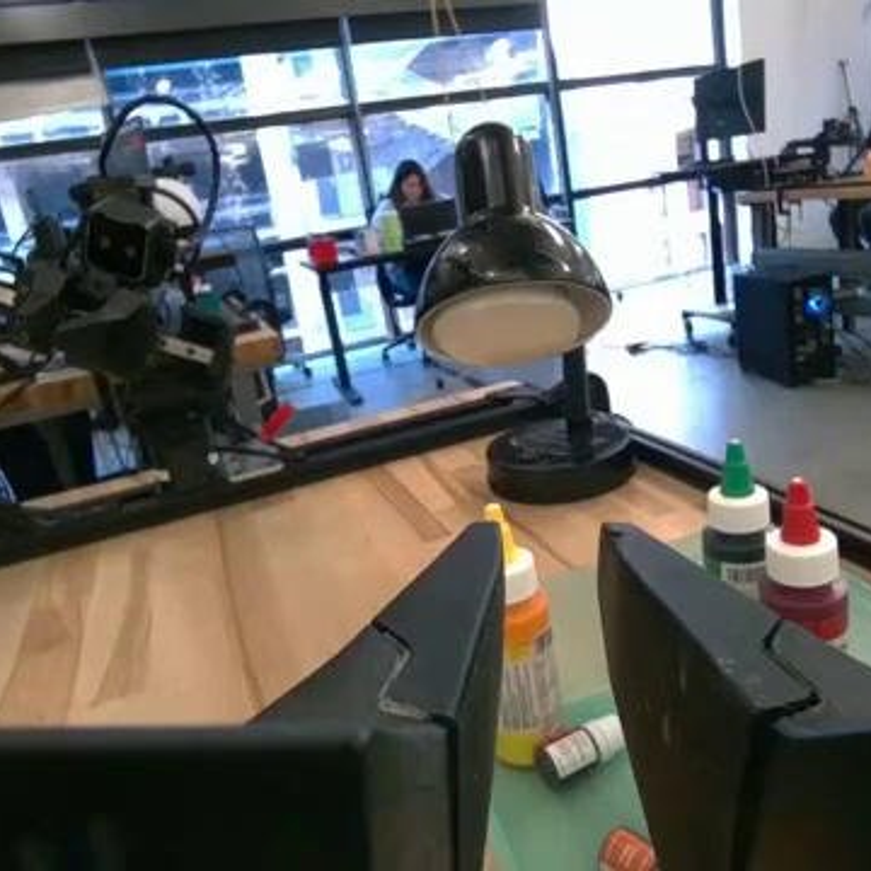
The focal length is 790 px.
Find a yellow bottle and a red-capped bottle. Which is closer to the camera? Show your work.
Yellow bottle: at (528, 688), depth ≈ 34.0 cm
Red-capped bottle: at (802, 591), depth ≈ 30.8 cm
Compare the depths: 30.8 < 34.0
Closer: red-capped bottle
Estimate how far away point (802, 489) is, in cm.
30.4
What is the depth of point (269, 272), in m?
3.871
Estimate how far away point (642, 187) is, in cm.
464.0
